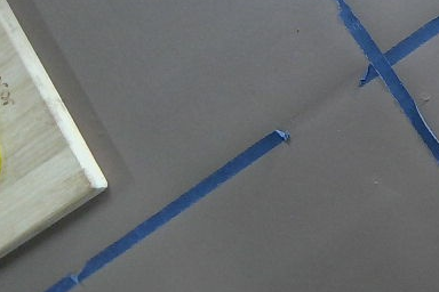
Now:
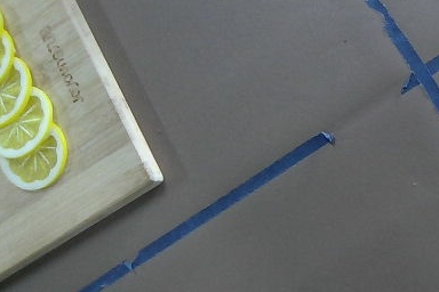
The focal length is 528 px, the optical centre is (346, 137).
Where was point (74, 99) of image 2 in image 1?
[4, 102]
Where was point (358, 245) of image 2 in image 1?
[318, 249]
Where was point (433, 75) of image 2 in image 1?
[393, 66]
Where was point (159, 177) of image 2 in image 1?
[102, 183]
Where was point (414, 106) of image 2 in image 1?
[373, 100]
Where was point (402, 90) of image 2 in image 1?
[360, 83]
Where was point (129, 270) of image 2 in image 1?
[76, 283]
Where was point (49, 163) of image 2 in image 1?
out of view
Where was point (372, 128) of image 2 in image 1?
[329, 124]
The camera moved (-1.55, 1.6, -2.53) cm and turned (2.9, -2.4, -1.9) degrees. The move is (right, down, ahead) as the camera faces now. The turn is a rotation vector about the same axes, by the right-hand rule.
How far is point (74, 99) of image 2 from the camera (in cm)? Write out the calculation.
Match in image 1: (4, 102)
Lens distortion: small
With the camera's turn undone = (4, 102) rotated by (-2.9, 2.4, 1.9) degrees = (36, 119)
Parallax in x = 36 - 74 = -38 px
Pixels from centre = 36 - 346 = -310 px
Depth = (focal length * move right - pixels from centre * move ahead) / parallax = (528 * (-1.55) - (-310) * (-2.53)) / (-38) = (-818.4 - 784.3) / (-38) = -1602.7 / (-38) = 42.2 cm
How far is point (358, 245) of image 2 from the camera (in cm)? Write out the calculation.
Match in image 1: (318, 249)
Lens distortion: small
With the camera's turn undone = (318, 249) rotated by (-2.9, 2.4, 1.9) degrees = (336, 276)
Parallax in y = 276 - 245 = 31 px
Pixels from centre = 276 - 137 = 139 px
Depth = (focal length * move down - pixels from centre * move ahead) / parallax = (528 * 1.6 - 139 * (-2.53)) / 31 = (844.8 - (-351.67)) / 31 = 1196.47 / 31 = 38.6 cm
